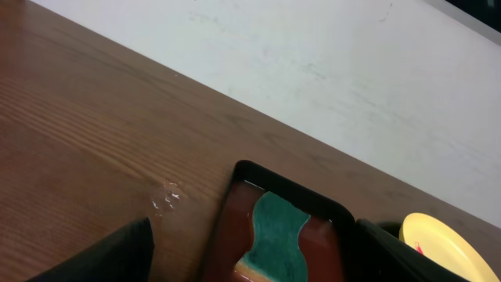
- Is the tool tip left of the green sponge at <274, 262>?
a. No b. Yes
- b
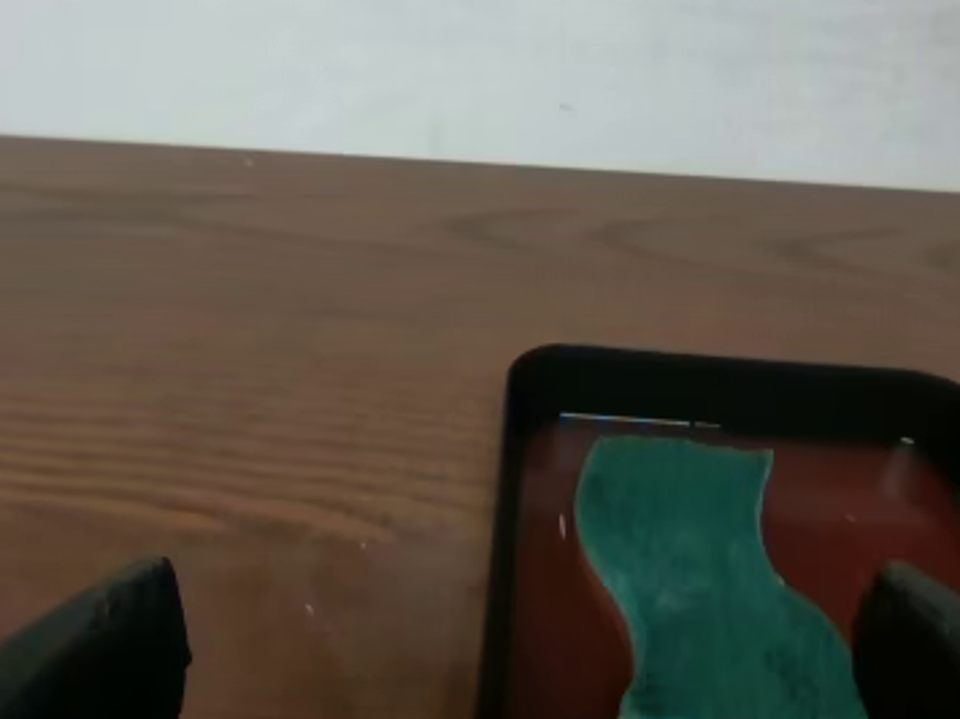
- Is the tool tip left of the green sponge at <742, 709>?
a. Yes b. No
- a
